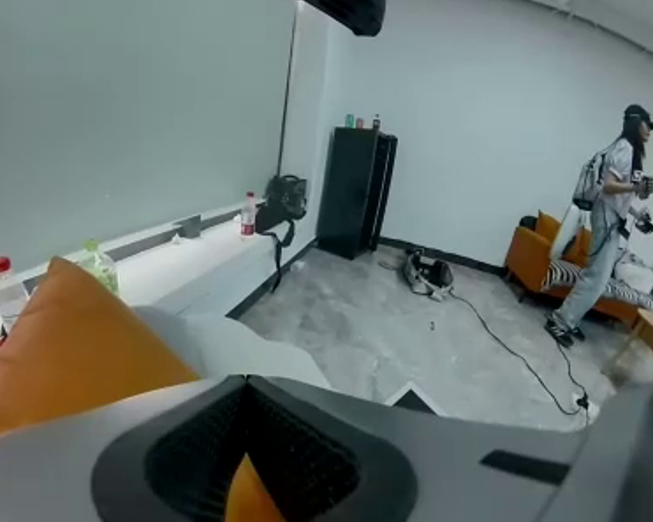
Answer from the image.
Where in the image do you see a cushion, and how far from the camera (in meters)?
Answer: (x=53, y=334), 0.18 meters
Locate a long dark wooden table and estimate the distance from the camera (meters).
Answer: not in the image
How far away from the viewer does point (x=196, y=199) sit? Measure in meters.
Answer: around 0.97 meters
